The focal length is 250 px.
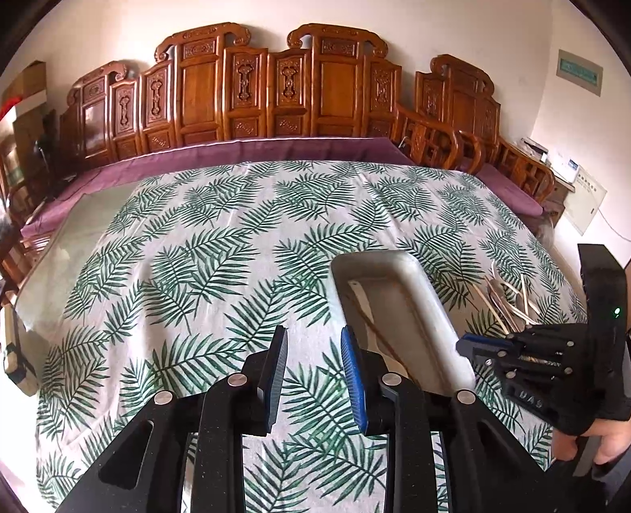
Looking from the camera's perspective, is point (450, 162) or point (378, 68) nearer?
point (450, 162)

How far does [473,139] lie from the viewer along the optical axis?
2.542 ft

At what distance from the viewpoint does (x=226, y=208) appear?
1.527 feet

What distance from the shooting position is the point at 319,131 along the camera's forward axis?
1.18 m

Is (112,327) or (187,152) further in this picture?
(187,152)

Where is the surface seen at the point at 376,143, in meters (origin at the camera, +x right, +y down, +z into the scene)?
(0.305, -0.572, 1.138)

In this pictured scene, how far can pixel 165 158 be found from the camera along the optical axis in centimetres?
95.4

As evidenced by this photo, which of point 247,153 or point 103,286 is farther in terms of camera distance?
point 247,153

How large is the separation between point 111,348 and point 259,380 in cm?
30.4

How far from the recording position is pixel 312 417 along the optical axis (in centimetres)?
21.5

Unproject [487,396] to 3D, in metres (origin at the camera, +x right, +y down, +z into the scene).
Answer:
(0.224, 0.176, 0.225)

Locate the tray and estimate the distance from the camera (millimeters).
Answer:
(428, 302), 285 millimeters

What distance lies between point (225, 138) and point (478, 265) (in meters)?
1.23

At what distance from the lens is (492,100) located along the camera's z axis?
110.3cm

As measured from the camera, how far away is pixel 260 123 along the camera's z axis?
1112 millimetres

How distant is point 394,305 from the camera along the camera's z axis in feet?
1.05

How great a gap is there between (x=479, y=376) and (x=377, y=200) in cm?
39.5

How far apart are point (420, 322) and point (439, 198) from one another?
398mm
